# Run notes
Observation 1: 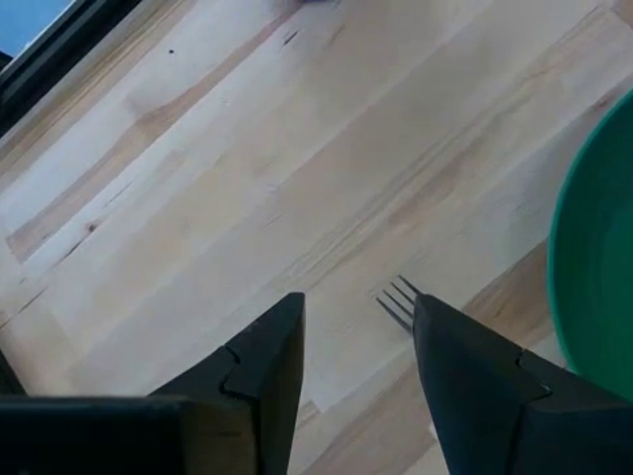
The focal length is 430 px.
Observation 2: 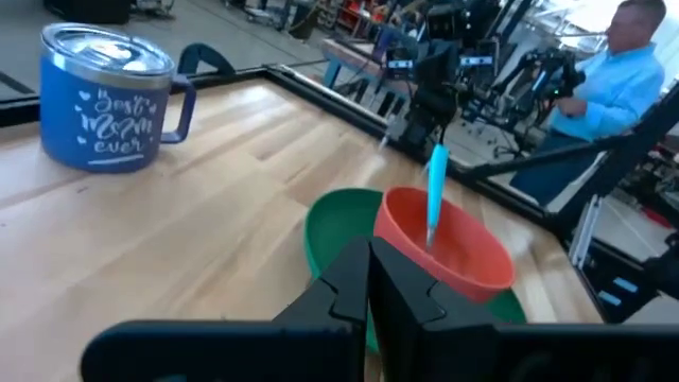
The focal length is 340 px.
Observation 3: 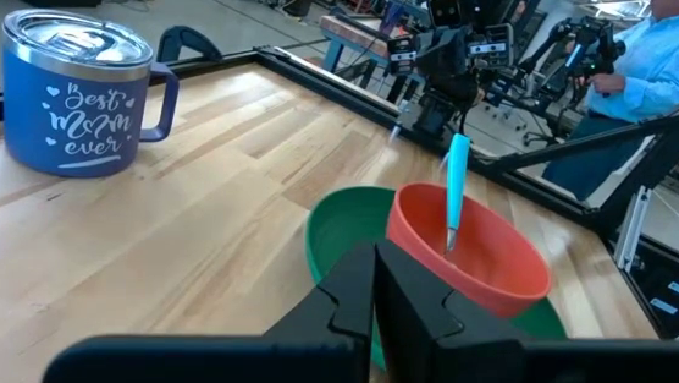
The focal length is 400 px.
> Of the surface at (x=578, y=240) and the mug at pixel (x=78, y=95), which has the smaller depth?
the mug at pixel (x=78, y=95)
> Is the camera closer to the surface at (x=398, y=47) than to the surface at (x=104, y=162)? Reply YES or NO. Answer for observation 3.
NO
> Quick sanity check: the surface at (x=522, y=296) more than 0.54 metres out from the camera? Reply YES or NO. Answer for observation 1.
NO
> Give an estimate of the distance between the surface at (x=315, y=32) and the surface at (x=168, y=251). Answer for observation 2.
4.172 metres
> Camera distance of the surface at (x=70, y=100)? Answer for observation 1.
0.336 metres
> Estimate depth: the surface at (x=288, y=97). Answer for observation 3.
0.680 metres
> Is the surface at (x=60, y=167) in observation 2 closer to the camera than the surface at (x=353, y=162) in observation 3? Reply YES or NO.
YES
